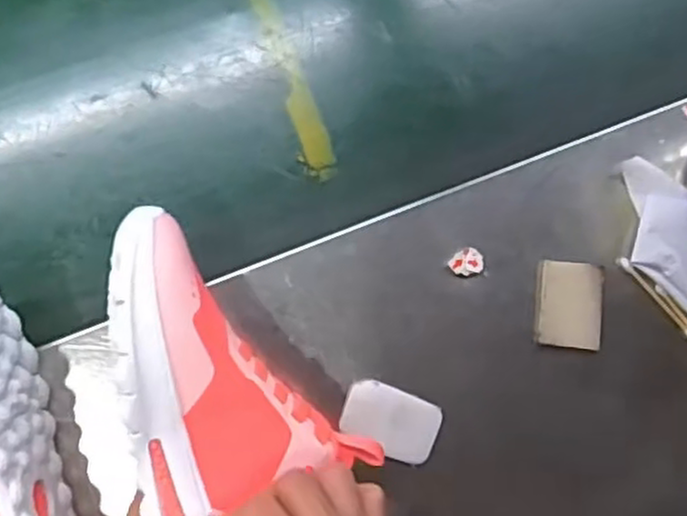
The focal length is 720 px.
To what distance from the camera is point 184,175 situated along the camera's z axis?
47.2 centimetres

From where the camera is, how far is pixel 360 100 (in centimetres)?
48.9

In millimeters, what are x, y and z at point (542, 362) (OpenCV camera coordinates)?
(127, 67, 463)

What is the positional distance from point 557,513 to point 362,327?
6.78 inches

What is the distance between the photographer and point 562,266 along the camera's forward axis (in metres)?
0.460

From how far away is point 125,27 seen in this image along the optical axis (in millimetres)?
470

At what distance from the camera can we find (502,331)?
46.3cm

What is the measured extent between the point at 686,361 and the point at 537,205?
0.143 metres

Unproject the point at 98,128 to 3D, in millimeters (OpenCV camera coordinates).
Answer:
(-157, -83, 464)

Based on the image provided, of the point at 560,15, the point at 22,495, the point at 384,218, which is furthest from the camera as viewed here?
the point at 560,15

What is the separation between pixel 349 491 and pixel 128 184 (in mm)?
244

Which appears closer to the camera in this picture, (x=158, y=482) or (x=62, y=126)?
(x=158, y=482)

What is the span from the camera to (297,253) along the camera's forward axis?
1.460 ft

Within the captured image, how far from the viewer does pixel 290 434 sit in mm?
373

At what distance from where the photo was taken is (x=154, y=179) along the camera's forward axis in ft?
1.538

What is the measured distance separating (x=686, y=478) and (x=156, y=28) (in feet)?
1.489

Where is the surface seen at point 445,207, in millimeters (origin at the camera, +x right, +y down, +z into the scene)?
(65, -32, 457)

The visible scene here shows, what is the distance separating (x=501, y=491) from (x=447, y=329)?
0.111 meters

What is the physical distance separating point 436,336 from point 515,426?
0.256ft

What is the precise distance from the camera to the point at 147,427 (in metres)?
0.347

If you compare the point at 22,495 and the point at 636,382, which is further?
the point at 636,382

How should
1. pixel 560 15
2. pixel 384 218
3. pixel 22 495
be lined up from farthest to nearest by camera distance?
pixel 560 15 > pixel 384 218 > pixel 22 495

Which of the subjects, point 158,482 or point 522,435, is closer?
point 158,482
